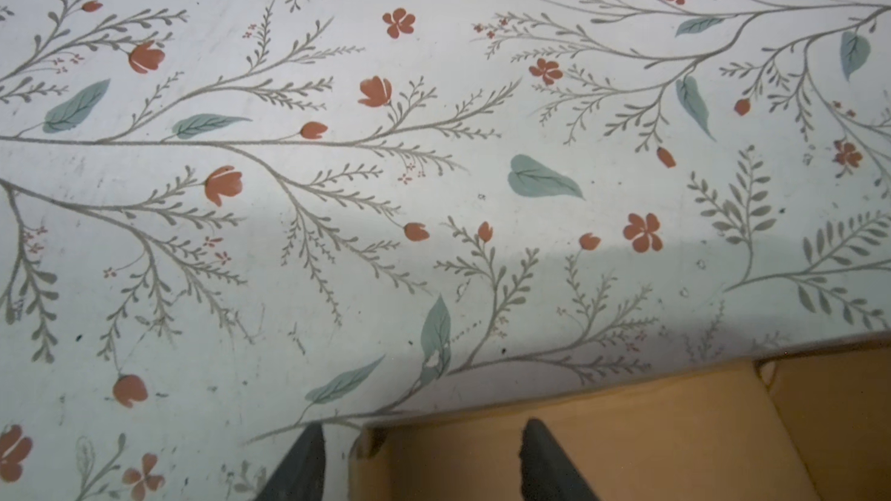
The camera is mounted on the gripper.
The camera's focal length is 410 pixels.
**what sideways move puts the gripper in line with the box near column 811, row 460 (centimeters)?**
13.0 centimeters right, more or less.

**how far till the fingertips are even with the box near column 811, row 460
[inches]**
0.9 inches forward.

